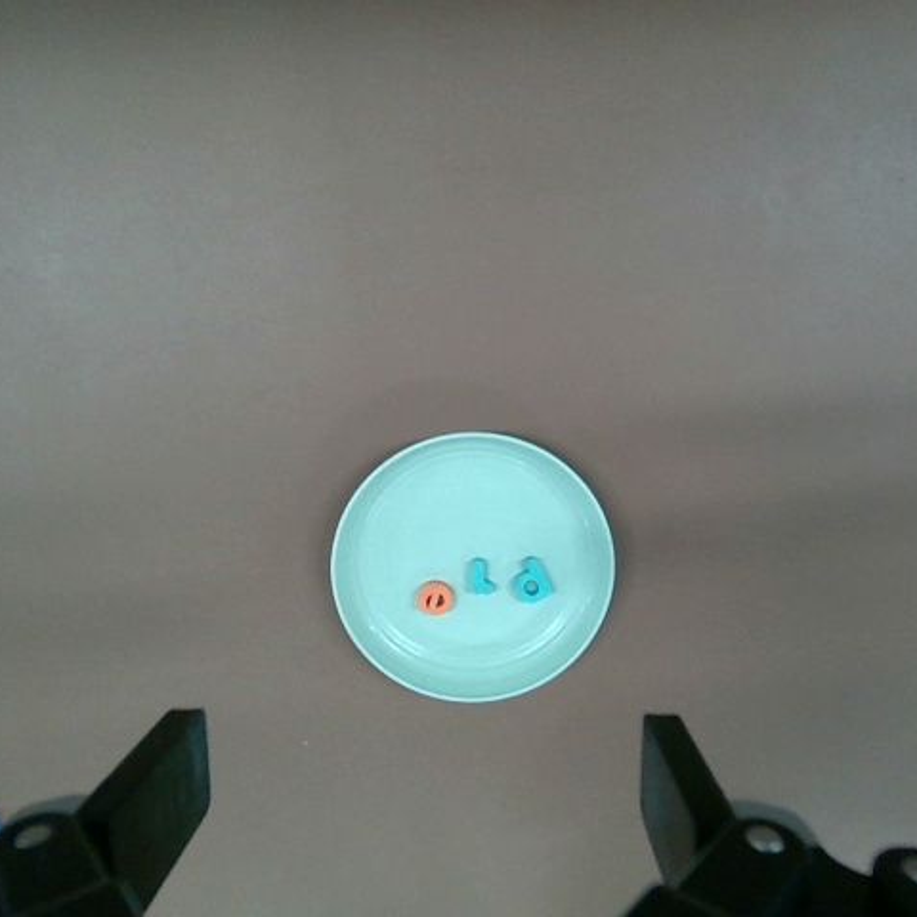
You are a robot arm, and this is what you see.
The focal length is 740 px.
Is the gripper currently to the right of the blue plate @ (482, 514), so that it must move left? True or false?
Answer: false
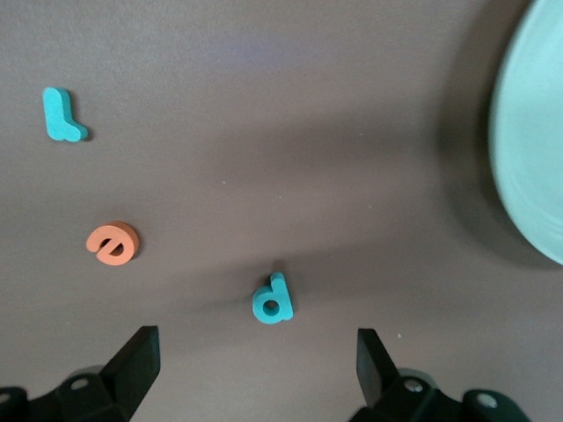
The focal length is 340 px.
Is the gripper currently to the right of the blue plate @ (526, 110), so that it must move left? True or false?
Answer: false
